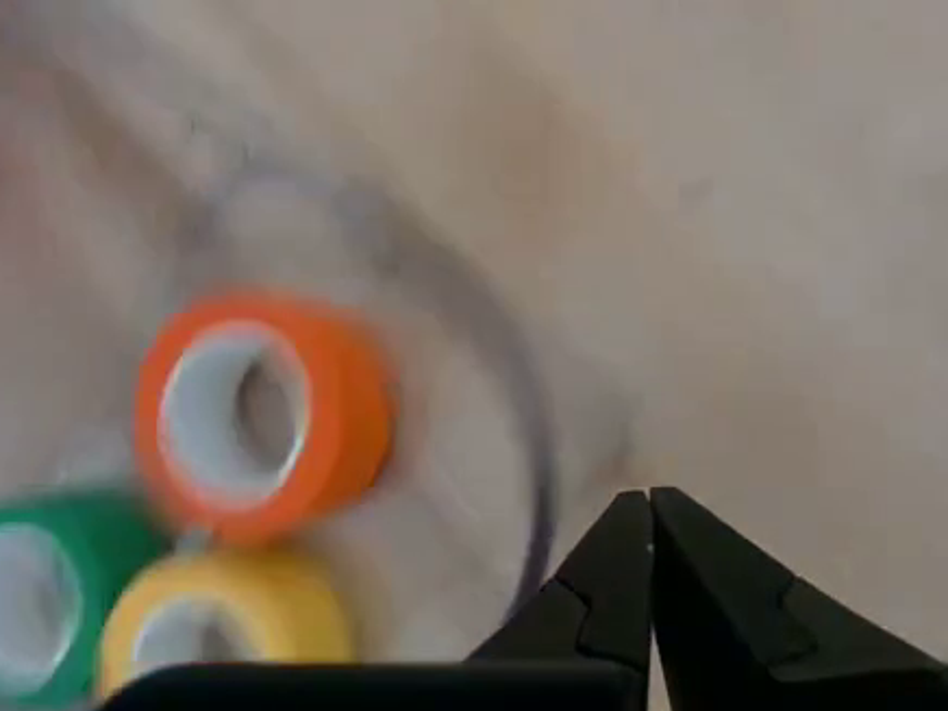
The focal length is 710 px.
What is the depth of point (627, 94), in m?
0.17
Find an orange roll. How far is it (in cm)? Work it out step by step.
Pixel: (248, 499)
Edge pixels: (138, 410), (390, 429)
Span in pixels = √((390 - 138)² + (429 - 410)²) = 253 px
Actual span ≈ 6.4 cm
Depth = focal length · actual span / span in pixels = 710 · 6.4 / 253 = 18.0 cm
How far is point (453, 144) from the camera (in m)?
0.19
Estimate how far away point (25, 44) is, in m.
0.22
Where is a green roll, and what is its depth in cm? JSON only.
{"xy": [44, 555], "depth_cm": 19.2}
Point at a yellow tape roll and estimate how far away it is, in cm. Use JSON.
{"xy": [233, 605], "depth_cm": 17.3}
